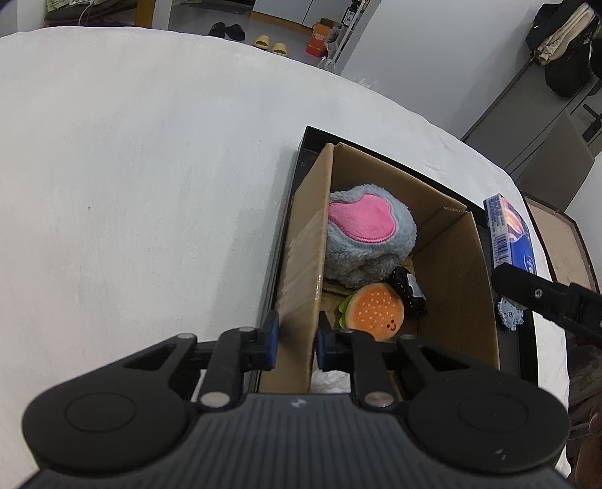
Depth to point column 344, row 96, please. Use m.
That's 0.488 m.

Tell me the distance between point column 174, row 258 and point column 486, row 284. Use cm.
That's roughly 25.5 cm.

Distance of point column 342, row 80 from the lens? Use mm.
530 mm from the camera.

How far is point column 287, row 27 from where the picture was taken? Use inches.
Close to 74.3 in.

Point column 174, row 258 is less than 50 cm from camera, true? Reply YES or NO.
YES

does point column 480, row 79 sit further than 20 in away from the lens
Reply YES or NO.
YES

